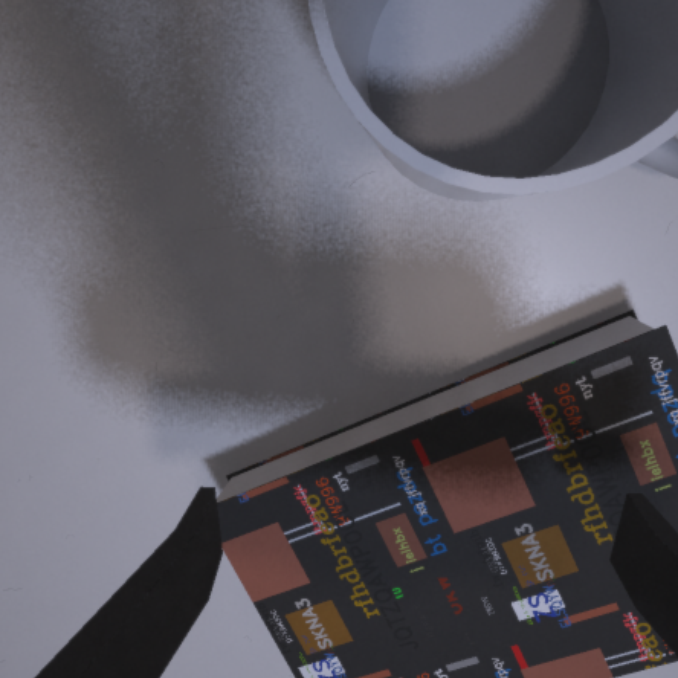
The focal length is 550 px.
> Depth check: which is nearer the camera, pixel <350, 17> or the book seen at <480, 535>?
Pixel <350, 17>.
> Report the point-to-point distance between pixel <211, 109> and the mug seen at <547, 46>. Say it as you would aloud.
Five inches.
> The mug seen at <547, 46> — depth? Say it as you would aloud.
Seven inches.
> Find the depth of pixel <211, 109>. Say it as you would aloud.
Eight inches.
